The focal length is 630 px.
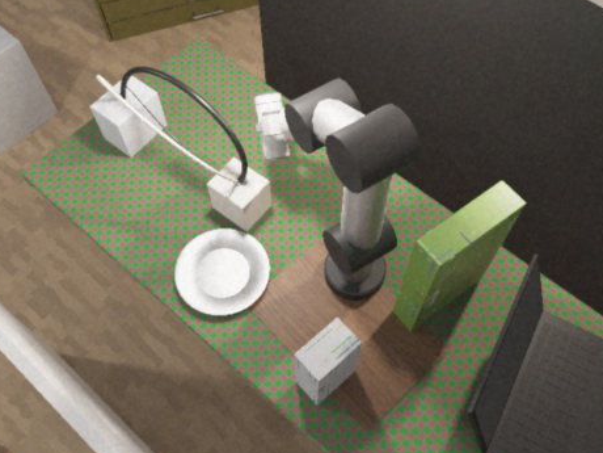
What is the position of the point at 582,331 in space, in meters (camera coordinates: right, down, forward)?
(0.541, 0.202, 1.209)

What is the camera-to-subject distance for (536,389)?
45.54 inches

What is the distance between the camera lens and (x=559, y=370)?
1173 millimetres

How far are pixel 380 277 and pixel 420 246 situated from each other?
0.893 feet

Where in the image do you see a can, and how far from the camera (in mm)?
[273,143], 1268 mm

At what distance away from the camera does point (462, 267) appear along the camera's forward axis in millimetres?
1071

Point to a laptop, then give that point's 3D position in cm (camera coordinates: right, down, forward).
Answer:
(555,401), at (46.3, 31.8, 114.5)

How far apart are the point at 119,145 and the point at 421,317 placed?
761mm

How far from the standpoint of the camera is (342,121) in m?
0.95

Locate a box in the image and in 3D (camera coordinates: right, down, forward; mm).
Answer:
[455,255], at (238, 45, 974)

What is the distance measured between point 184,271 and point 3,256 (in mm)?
1212

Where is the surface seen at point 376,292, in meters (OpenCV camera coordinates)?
(0.151, 0.131, 1.255)

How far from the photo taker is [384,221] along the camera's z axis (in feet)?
3.68

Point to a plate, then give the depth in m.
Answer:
[222,272], 1.282 m

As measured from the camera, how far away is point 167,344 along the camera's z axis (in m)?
2.03

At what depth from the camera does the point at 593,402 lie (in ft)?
3.75

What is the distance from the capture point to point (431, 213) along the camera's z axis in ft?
4.44
